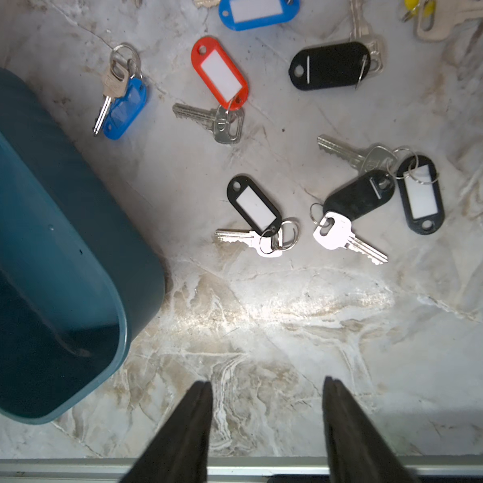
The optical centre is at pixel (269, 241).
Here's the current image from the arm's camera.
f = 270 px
### Write the position of the black-tagged key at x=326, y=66 relative to the camera as x, y, z, in cm, using the axes x right, y down, z forward.
(3.5, -9.9, 16.5)

### position of the orange-red tag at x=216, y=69 wrt camera, x right, y down, z forward, units cm?
(-3.5, -10.5, 17.9)

